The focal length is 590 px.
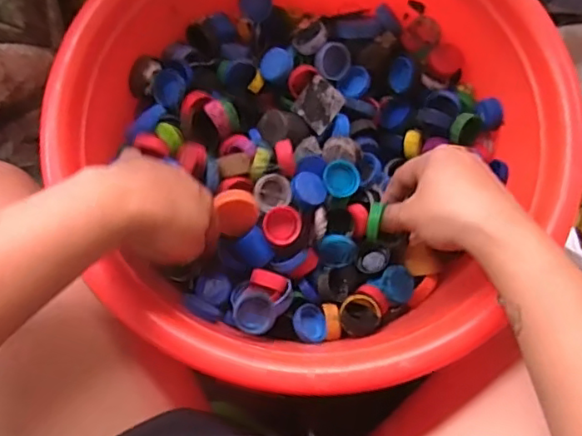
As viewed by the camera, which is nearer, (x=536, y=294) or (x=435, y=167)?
(x=536, y=294)

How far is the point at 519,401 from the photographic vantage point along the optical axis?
400 millimetres

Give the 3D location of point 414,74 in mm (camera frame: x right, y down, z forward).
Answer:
(109, -127, 528)

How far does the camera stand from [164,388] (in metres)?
0.416

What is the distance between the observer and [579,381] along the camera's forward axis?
12.15 inches

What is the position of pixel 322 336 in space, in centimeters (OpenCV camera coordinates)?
(2.6, 9.6, 47.9)

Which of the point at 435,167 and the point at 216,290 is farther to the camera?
the point at 216,290

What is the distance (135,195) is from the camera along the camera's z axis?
1.159 feet

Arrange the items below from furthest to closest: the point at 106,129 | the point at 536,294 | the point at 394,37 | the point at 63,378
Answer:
the point at 394,37, the point at 106,129, the point at 63,378, the point at 536,294

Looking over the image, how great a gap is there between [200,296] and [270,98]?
19.7 cm

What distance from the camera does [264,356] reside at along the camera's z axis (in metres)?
0.401

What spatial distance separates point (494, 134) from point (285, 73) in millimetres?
193

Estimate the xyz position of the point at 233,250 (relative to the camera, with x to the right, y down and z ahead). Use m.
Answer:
(-0.047, 0.027, 0.484)

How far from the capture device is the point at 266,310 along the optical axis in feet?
1.466

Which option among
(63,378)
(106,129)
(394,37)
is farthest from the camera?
(394,37)

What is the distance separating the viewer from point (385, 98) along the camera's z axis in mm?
557

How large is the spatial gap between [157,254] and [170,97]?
0.620 feet

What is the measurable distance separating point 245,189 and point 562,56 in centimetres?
26.3

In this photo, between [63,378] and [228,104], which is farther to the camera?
[228,104]

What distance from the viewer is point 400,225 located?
42.0 centimetres

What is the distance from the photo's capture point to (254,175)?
49.0 centimetres

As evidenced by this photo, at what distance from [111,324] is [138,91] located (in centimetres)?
21.8

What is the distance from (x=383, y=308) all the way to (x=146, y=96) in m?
0.277
